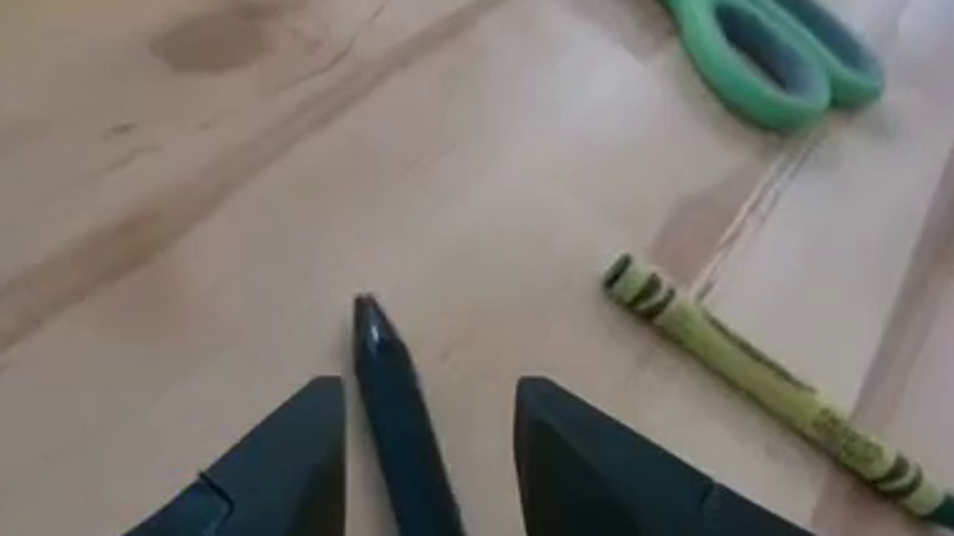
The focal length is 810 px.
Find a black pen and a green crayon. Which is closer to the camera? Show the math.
Black pen: pixel (421, 499), depth ≈ 13.2 cm
Green crayon: pixel (779, 391), depth ≈ 17.3 cm
Compare the depths: 13.2 < 17.3
Closer to the camera: black pen
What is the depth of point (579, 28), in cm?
23.0
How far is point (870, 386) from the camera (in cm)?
18.8
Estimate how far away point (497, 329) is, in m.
0.162
